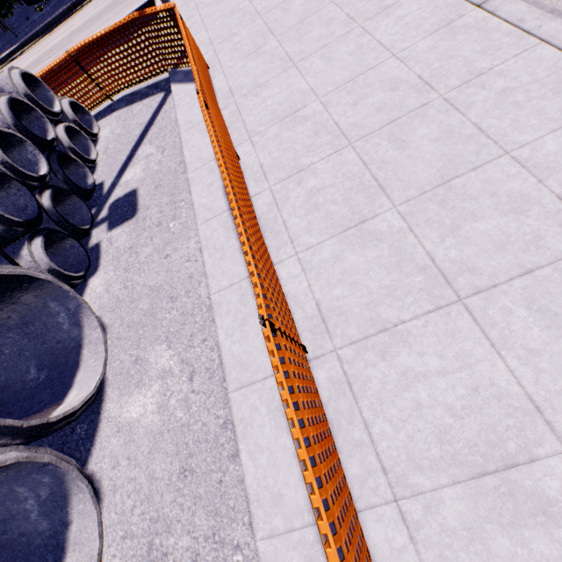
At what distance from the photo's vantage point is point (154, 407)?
3465mm

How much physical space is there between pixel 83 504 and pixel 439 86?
21.8 feet

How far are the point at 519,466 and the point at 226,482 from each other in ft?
8.23

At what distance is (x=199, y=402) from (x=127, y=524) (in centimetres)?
140

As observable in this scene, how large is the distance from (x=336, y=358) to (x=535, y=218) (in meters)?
2.30

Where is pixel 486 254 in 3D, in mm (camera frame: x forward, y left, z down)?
(2686, -1960, -256)

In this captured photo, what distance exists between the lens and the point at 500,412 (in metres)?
2.19

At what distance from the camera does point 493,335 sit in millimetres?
2404

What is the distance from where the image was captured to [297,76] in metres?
4.93

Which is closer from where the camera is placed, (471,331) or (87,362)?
(471,331)

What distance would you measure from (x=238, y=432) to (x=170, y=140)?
570 centimetres

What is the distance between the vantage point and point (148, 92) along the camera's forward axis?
7.21m

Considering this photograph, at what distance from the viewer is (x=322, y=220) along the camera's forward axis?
351 cm

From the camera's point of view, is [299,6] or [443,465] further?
[299,6]

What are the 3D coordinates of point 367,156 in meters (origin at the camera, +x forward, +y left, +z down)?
(3.67, -1.13, -1.62)

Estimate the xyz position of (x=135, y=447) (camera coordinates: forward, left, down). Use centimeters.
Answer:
(334, 173, 198)

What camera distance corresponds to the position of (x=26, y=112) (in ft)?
18.1

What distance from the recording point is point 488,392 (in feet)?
7.43

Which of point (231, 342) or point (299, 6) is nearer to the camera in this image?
point (231, 342)

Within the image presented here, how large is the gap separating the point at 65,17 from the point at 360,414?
2285cm

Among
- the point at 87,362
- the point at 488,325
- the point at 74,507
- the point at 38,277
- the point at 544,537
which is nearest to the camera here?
the point at 544,537

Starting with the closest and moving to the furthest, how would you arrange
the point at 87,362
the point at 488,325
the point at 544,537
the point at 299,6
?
1. the point at 544,537
2. the point at 488,325
3. the point at 87,362
4. the point at 299,6

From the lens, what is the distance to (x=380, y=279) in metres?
2.95
